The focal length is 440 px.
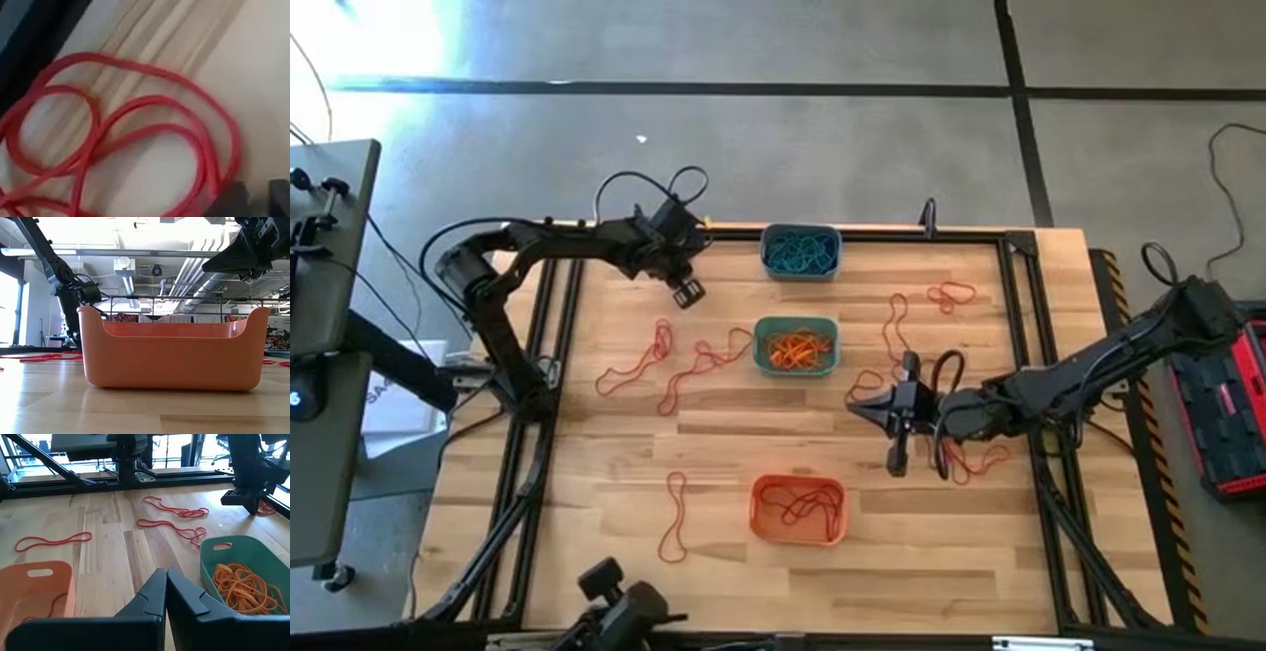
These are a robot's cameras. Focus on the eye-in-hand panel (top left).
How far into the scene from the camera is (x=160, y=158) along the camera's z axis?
114 mm

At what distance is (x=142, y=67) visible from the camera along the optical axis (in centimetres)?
11.6

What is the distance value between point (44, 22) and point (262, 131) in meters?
0.061

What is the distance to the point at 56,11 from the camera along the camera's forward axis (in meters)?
0.119

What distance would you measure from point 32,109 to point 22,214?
2.9cm

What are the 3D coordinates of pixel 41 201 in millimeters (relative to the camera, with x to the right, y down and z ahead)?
(-27, 25, 125)

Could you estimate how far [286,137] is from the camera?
0.333 ft

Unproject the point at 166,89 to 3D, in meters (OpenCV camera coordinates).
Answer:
(0.006, -0.005, 0.114)

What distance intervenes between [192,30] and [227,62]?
1.2 cm

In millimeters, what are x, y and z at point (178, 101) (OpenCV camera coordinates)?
(9, -2, 112)

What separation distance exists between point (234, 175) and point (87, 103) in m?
0.044

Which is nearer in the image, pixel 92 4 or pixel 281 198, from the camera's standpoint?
pixel 281 198

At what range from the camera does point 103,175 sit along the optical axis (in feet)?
0.392

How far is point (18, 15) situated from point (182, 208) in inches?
2.38

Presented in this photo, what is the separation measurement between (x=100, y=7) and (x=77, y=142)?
0.037m

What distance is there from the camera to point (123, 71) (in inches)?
4.68

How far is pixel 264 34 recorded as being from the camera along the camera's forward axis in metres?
0.105

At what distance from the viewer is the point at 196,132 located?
110 millimetres

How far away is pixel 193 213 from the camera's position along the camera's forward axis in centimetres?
10.9

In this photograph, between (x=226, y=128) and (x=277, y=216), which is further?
(x=226, y=128)
